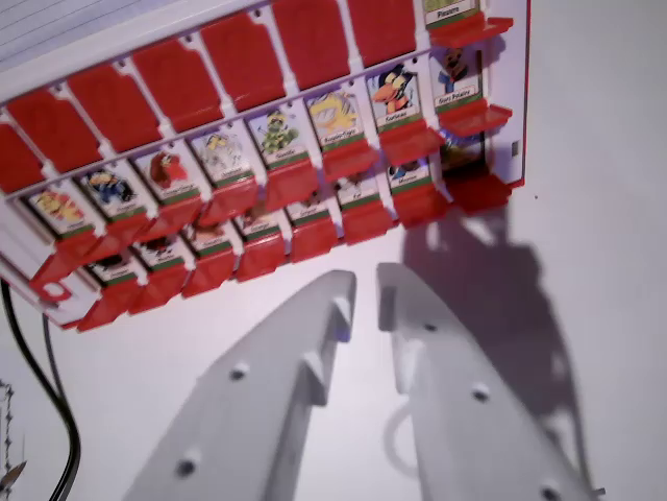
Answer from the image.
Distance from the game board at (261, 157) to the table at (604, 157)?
Approximately 20.8 cm.
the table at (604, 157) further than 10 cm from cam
Yep.
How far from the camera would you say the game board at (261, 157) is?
Approximately 19.5 cm.
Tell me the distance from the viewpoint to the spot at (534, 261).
Approximately 22.2 cm.
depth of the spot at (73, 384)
Approximately 24.5 cm.
